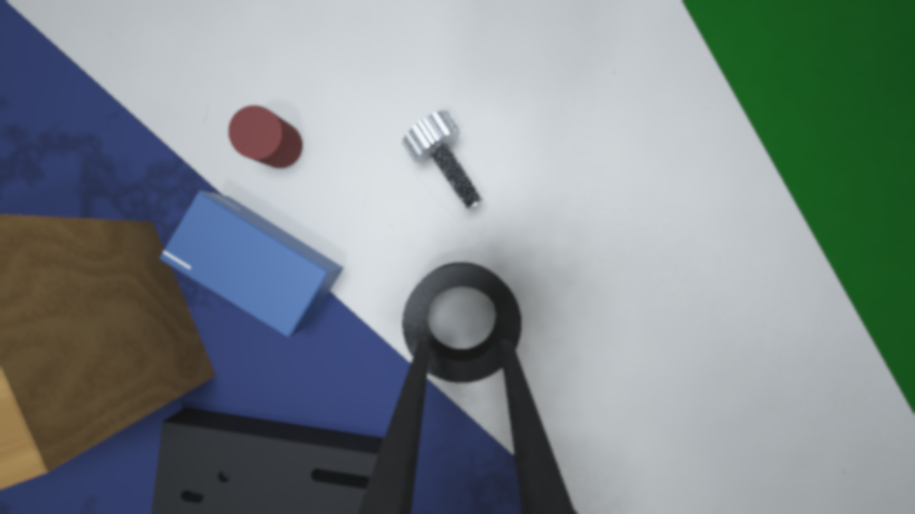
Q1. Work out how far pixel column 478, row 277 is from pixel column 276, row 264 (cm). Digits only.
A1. 8

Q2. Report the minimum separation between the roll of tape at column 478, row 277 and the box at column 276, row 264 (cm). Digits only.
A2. 3

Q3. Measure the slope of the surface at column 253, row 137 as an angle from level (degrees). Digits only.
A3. 0

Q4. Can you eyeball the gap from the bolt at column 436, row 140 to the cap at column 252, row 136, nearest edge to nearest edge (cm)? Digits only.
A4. 5

